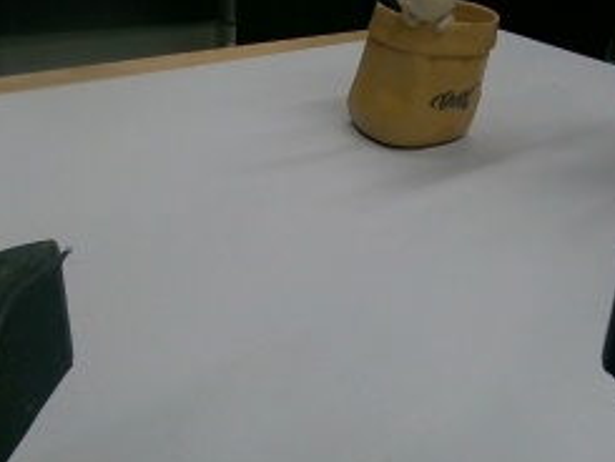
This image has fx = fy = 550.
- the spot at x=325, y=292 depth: 226 mm.
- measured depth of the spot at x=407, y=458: 166 mm.
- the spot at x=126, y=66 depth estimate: 467 mm.
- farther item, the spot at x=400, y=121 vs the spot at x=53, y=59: The spot at x=53, y=59.
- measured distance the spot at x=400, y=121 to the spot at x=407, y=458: 217 mm.
